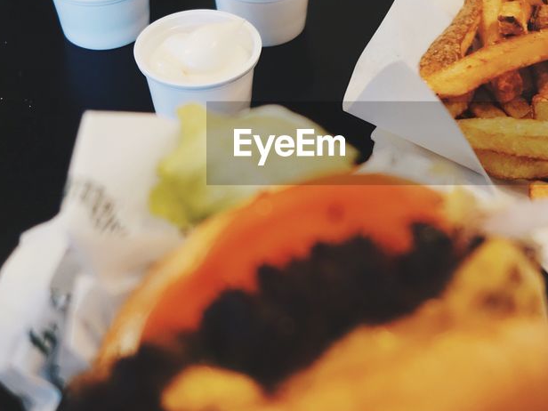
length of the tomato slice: 0.07 m
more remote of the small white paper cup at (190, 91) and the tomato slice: The small white paper cup
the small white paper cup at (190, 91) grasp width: 0.05 m
